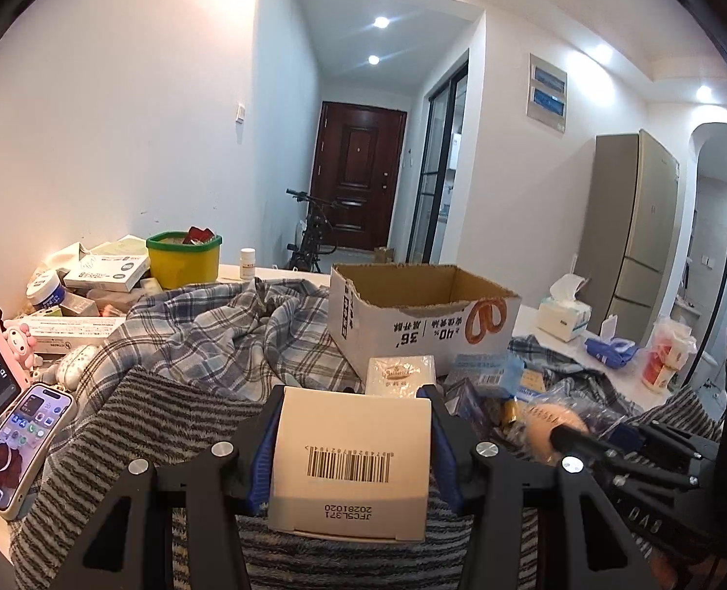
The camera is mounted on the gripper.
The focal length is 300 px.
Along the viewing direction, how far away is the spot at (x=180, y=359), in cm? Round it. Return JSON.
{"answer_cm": 26}
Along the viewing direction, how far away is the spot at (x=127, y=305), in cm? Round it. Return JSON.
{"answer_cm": 33}
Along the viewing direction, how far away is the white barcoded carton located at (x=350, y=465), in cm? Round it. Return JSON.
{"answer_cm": 8}
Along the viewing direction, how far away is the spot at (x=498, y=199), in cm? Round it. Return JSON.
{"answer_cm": 160}
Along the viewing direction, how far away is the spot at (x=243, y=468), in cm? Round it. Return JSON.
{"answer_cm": 7}
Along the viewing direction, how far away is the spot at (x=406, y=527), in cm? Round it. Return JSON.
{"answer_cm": 7}
